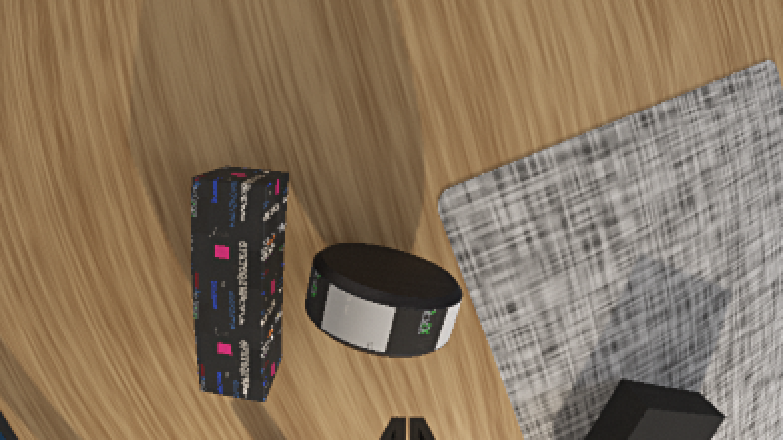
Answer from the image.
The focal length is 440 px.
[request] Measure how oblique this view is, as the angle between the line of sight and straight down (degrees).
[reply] Roughly 13°
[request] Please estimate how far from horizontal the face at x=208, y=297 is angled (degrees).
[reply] Roughly 0°
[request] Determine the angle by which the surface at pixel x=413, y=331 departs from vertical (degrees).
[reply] Roughly 70°
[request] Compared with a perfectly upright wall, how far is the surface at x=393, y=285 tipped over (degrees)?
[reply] Roughly 1°
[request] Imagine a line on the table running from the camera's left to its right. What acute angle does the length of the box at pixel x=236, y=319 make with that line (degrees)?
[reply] Roughly 84°
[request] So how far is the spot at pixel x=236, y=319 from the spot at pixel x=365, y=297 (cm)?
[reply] Roughly 8.3 centimeters
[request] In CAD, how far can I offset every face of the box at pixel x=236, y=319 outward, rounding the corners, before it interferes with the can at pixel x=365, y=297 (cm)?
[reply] Roughly 2.2 centimeters
